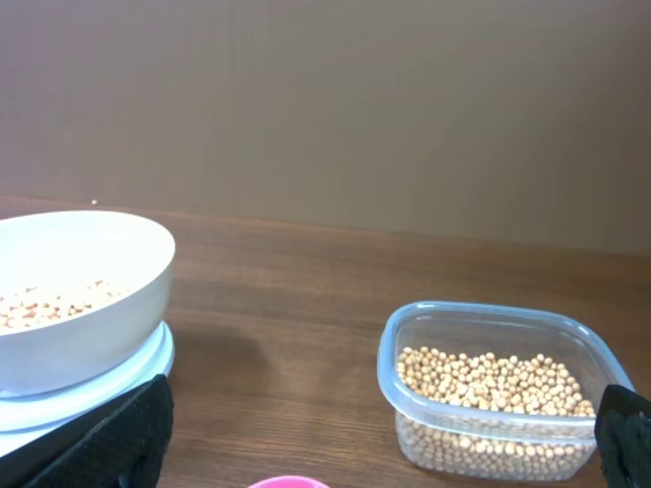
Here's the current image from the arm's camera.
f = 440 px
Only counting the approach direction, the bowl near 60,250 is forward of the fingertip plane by 0.248 m.
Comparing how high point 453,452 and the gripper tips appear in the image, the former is lower.
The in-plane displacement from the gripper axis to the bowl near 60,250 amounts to 0.268 m left and 0.082 m down.
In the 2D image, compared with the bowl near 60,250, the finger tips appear lower.
